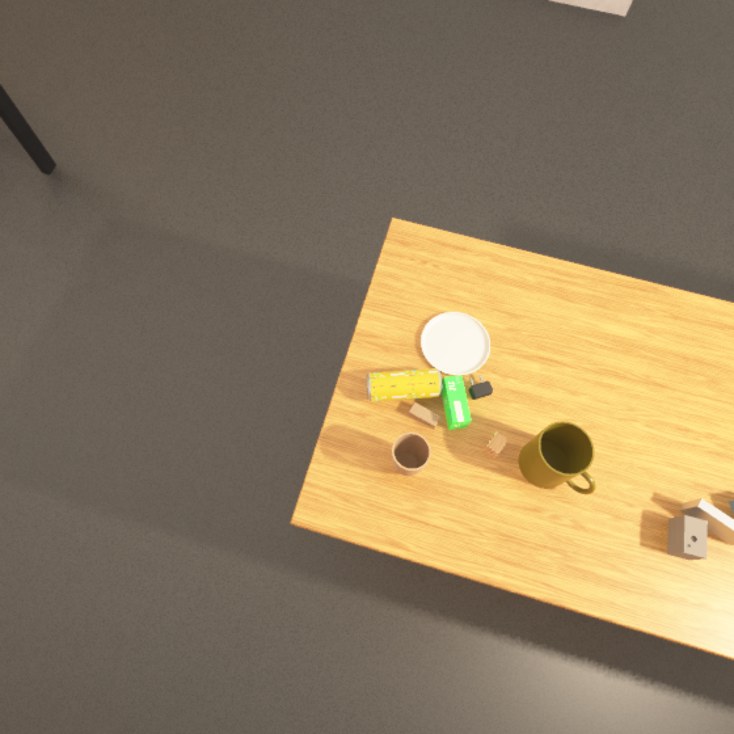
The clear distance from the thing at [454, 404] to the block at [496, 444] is 4.7 cm.
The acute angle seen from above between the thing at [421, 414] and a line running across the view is 30°.
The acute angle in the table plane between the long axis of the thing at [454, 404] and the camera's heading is 10°.
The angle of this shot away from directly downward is 23°.
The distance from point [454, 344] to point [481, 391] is 11.5 cm.
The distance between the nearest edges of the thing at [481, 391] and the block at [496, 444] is 7.3 cm.
